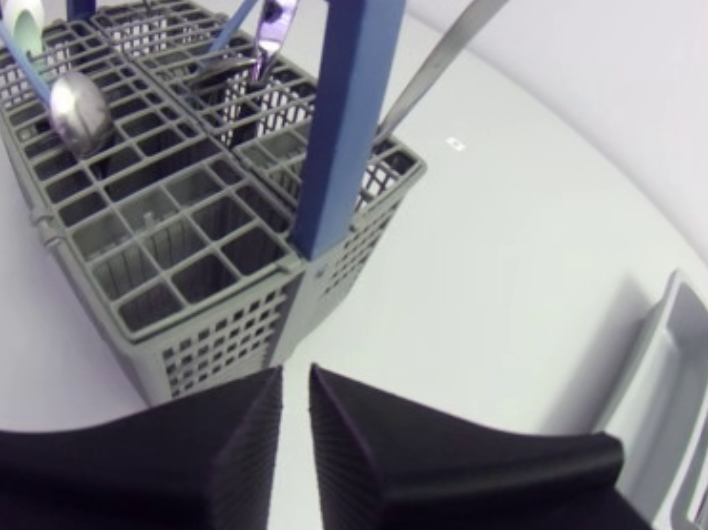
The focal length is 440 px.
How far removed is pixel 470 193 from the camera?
0.389m

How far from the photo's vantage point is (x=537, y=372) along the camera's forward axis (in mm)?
295

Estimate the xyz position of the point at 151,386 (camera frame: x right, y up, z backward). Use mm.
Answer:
(-71, -44, -139)

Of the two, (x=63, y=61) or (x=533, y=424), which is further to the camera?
(x=533, y=424)

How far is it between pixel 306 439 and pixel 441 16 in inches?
26.09

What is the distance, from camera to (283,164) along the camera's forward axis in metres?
0.162

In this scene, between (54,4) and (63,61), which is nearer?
(63,61)

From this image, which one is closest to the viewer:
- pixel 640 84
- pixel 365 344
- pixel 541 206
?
pixel 365 344

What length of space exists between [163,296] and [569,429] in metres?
0.288

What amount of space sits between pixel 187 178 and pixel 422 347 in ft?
0.620

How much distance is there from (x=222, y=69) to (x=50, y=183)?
0.083 metres

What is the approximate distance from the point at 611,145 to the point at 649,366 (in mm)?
365

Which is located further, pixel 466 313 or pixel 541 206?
pixel 541 206

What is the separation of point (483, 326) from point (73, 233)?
0.267 metres

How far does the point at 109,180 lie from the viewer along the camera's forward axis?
13.5 centimetres

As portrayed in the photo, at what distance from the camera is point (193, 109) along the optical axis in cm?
17.0

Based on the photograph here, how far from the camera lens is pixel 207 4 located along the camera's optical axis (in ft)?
1.598

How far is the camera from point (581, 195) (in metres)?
0.460

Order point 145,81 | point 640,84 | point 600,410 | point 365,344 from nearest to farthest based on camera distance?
point 145,81 < point 365,344 < point 600,410 < point 640,84

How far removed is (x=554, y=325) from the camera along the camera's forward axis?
0.328 metres

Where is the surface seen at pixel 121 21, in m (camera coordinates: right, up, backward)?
(-0.137, 0.150, -0.205)

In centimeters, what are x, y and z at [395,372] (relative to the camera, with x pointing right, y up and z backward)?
(2.7, -6.6, -26.3)

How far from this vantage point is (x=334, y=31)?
0.293ft
